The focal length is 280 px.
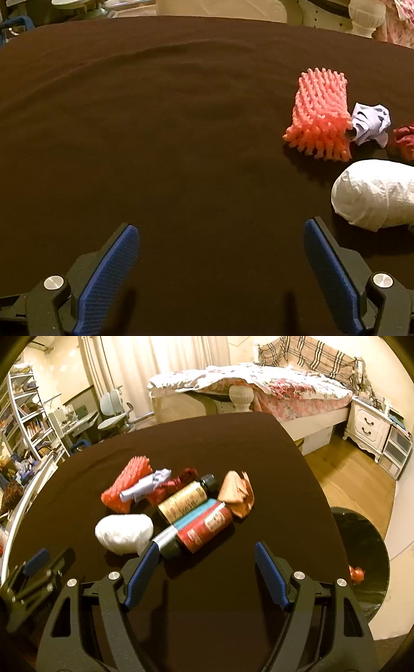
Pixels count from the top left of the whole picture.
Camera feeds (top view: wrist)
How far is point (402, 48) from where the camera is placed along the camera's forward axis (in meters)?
0.346

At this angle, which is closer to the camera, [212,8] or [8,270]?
[8,270]

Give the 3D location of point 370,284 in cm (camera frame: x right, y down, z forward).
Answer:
(4.8, 3.5, 6.8)

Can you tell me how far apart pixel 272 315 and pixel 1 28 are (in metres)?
2.044

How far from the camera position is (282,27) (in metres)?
0.368

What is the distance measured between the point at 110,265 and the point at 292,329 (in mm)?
86

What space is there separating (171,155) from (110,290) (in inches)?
4.45

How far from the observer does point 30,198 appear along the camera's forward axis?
0.530ft

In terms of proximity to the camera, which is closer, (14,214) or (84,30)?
(14,214)

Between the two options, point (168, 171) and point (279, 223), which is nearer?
point (279, 223)

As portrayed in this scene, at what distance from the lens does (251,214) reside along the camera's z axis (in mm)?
157

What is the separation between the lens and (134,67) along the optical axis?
27.7 centimetres

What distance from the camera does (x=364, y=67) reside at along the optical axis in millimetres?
288

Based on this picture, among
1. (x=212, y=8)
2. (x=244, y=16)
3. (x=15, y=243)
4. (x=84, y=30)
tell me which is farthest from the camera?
(x=212, y=8)

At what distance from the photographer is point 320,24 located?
704 mm

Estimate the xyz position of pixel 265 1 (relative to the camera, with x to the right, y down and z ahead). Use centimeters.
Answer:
(19.5, -55.9, 81.1)

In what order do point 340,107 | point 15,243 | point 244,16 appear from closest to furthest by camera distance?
point 15,243 → point 340,107 → point 244,16

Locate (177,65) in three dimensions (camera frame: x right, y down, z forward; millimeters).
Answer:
(-31, -106, 278)

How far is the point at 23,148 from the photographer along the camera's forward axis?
0.194m

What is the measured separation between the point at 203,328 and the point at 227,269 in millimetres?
33

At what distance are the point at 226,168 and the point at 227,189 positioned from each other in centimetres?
1.8

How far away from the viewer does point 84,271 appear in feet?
0.270
